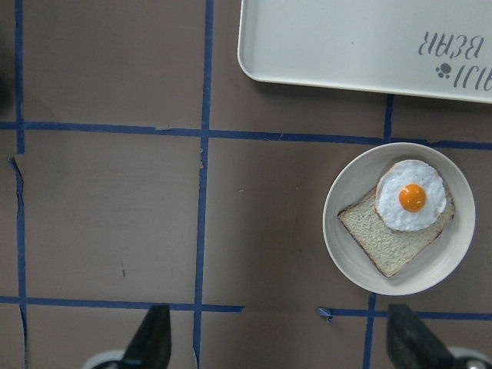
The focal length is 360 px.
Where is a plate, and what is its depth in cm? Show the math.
Position in the image: (434, 263)
Edge pixels: (323, 218), (474, 218)
Apparent size = 474 - 323 = 151 px
Real size ≈ 19.9 cm
Depth = focal length · real size / apparent size = 360 · 19.9 / 151 = 47.4 cm
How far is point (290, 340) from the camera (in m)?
0.502
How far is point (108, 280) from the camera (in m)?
0.491
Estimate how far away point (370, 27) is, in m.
0.459
